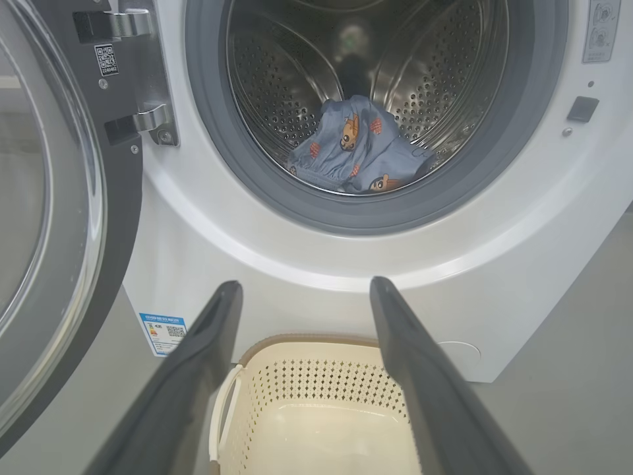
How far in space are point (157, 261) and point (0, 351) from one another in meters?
0.213

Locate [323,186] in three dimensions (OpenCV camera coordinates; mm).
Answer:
(9, -68, 423)

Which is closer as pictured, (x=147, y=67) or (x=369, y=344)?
(x=147, y=67)

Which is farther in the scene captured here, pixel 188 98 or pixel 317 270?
pixel 317 270

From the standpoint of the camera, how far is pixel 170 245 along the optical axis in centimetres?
37.2

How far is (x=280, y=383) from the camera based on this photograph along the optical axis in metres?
0.474

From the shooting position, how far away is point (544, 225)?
335mm

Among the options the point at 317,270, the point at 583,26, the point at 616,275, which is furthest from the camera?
the point at 616,275

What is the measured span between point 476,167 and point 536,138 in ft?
0.190

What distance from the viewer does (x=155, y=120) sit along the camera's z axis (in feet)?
0.931

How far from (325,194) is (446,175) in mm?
139

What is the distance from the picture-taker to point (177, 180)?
336 mm

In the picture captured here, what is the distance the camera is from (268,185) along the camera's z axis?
13.34 inches

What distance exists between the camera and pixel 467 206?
0.347m

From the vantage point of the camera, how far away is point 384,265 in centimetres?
39.9

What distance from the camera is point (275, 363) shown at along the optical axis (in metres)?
0.451

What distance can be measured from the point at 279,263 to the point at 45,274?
0.237m

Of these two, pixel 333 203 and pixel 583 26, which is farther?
pixel 333 203

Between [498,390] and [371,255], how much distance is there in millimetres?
361

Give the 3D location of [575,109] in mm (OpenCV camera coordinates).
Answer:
(235, -116, 279)

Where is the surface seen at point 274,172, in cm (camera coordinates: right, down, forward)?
(-4.7, -7.2, 35.5)

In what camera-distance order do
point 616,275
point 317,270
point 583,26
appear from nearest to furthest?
point 583,26 → point 317,270 → point 616,275

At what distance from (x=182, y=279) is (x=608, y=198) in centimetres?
48.3
